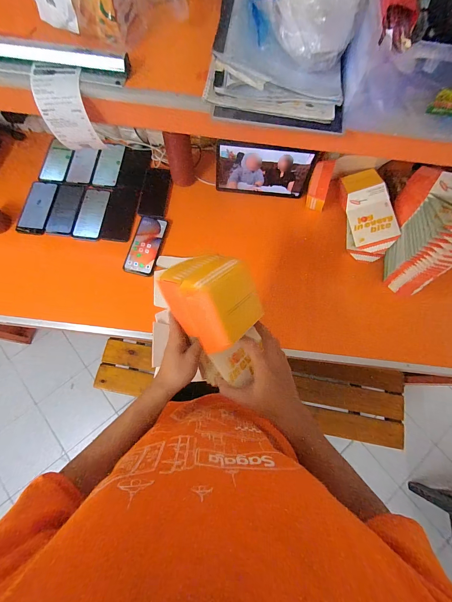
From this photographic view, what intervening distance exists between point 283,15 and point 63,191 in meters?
0.641

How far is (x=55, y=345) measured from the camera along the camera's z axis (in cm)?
138.0

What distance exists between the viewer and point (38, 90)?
1.398 feet

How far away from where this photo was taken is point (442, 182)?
0.582 m

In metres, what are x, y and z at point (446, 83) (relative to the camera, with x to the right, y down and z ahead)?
(0.284, -0.280, 0.344)

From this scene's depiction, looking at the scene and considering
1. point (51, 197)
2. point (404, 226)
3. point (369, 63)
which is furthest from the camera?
point (51, 197)

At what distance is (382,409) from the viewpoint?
1006mm

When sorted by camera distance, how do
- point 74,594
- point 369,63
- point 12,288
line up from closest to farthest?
point 74,594, point 369,63, point 12,288

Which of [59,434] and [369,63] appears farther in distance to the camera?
[59,434]

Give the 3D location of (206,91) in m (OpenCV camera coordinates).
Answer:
(-0.031, -0.333, 0.423)

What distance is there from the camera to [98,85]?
0.431m

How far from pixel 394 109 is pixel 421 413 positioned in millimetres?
1374

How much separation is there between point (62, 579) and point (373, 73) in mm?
602

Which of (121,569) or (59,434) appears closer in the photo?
(121,569)

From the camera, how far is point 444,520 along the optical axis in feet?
3.605

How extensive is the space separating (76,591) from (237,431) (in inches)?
9.05

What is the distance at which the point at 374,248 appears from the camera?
0.692m

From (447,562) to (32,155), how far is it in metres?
2.119

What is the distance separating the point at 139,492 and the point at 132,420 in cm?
16.8

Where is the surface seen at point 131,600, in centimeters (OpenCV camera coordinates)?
(-6.0, 19.0, 16.9)

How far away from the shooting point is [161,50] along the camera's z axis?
446 millimetres

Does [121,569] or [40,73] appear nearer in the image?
[121,569]

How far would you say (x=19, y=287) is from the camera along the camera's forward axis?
3.654 ft
